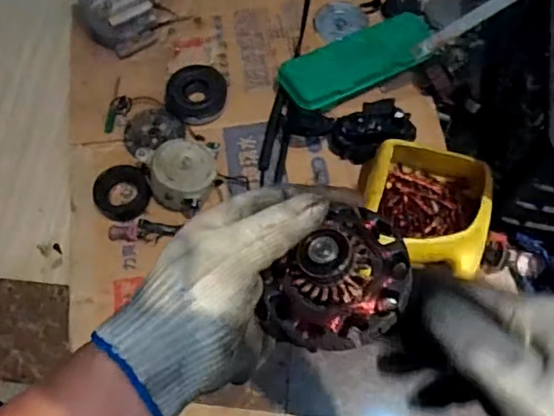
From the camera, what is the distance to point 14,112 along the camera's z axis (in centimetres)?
100.9

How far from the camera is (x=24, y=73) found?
3.450ft

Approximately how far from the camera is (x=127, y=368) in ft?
0.867

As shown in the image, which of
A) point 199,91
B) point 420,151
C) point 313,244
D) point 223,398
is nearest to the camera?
point 313,244

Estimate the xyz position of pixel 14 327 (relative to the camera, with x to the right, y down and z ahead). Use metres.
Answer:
(-0.394, 0.180, 0.831)

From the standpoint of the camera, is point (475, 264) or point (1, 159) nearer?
point (475, 264)

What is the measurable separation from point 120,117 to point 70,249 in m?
0.250

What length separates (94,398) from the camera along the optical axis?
0.268m

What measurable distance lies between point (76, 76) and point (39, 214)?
27.4 cm

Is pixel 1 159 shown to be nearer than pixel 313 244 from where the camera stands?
No

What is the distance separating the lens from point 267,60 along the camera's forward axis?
105.1cm

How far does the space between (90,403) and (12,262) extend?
2.291 feet

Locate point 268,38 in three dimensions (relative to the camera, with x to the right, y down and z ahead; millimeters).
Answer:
(-17, -325, 1079)

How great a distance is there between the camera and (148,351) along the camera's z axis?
266 mm

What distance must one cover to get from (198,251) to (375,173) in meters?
0.604

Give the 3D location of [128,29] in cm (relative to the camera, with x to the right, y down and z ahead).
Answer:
(-26.8, -32.1, 100.6)

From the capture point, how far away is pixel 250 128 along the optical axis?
982 millimetres

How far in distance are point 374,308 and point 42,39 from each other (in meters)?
1.048

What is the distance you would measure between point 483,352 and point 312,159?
2.362ft

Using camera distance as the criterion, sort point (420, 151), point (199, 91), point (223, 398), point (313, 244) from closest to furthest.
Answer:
point (313, 244)
point (223, 398)
point (420, 151)
point (199, 91)

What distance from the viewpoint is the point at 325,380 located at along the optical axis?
0.810 m

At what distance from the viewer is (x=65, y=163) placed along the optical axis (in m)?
0.955
